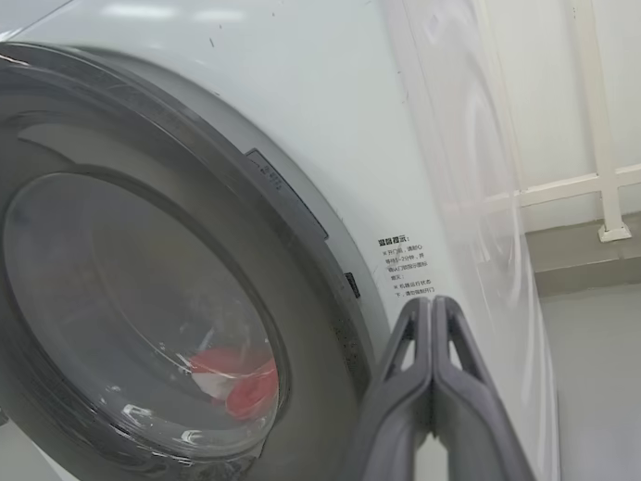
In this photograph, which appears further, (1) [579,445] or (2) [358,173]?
(1) [579,445]

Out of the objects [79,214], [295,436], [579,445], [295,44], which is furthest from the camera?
[579,445]

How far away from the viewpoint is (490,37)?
0.958 meters

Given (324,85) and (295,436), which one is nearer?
(324,85)

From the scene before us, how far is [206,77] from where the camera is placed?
30.6 cm

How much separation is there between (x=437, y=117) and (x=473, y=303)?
0.130 metres

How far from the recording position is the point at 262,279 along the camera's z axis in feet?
1.005

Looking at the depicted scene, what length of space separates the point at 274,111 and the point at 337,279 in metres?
0.113

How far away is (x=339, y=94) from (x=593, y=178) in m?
0.908

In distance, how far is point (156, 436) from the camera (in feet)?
1.701

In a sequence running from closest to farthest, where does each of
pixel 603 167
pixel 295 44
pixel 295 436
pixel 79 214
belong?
pixel 295 44, pixel 295 436, pixel 79 214, pixel 603 167

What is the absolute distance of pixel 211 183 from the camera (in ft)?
0.913

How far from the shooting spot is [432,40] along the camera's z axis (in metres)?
0.304

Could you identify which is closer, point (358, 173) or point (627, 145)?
point (358, 173)

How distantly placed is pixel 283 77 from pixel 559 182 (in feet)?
3.038

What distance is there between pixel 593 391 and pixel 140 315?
0.701 meters

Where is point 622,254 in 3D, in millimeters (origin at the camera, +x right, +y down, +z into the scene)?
(671, 33, 910)

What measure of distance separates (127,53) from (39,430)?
0.418 m

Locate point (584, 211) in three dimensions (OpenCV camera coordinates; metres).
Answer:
(0.659, -0.072, 1.042)

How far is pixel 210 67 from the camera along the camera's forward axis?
0.302 metres

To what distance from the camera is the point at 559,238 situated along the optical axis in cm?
107.5

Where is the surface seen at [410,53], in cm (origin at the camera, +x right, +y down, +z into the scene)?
(5.3, -11.3, 26.6)

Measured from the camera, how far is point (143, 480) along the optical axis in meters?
0.510
